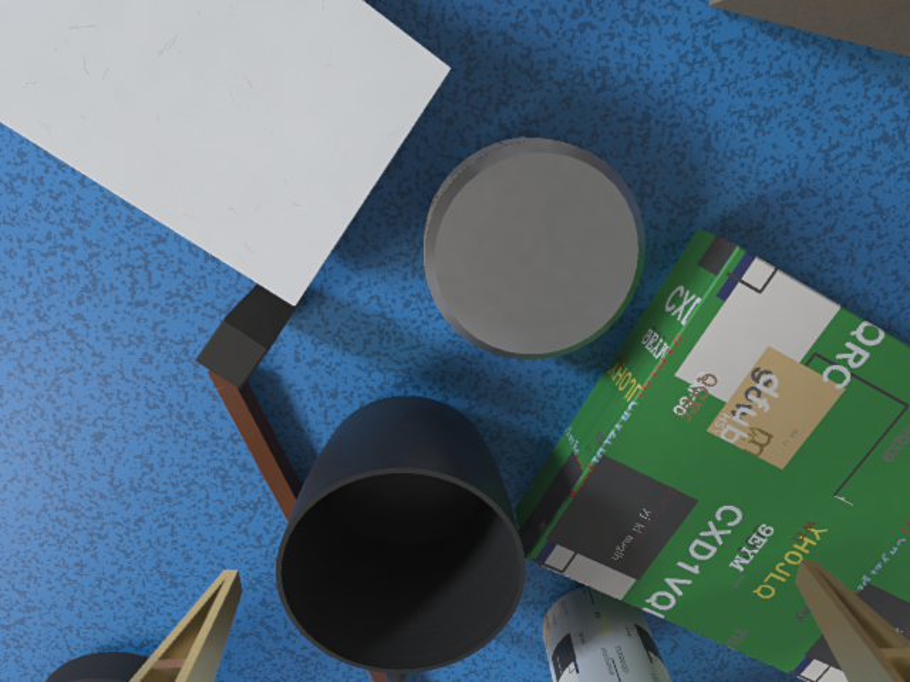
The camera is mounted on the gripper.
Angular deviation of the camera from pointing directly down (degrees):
20°
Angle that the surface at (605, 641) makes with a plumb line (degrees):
0°
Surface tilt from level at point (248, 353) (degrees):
0°
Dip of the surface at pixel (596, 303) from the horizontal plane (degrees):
0°
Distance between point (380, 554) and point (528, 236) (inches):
6.7 in
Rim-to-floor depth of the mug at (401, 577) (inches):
2.8 in
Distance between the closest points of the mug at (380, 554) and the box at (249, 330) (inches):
1.8 in
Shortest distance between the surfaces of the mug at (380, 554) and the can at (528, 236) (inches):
1.4 in
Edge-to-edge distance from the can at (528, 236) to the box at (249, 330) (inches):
2.1 in
